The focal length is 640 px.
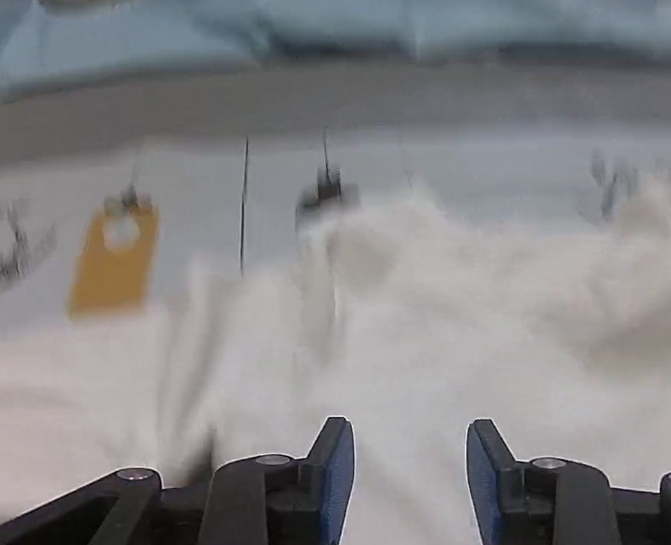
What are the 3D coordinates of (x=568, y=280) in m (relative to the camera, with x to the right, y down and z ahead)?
(0.164, 0.005, 0.425)

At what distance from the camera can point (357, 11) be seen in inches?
26.04

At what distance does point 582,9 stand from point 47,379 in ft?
2.193

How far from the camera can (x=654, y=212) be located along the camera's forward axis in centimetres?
47.6

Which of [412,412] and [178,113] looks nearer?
[412,412]

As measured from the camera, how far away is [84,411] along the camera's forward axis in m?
0.359

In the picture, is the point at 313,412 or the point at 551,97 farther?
the point at 551,97

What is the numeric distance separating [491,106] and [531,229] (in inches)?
7.30

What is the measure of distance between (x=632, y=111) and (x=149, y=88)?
512 mm

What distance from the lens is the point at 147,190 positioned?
510mm

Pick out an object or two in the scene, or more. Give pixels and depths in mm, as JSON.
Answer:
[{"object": "white shirt", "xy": [430, 358], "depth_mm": 382}, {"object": "bed", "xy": [345, 103], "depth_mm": 603}]

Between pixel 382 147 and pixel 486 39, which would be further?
pixel 486 39

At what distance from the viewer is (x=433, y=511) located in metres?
0.307

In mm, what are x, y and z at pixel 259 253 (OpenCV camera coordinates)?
(-55, -14, 454)

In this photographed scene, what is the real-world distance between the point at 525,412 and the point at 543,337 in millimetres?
63

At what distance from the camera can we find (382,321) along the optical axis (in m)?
0.405

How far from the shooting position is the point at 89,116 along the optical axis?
0.604 metres

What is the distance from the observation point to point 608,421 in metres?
0.339
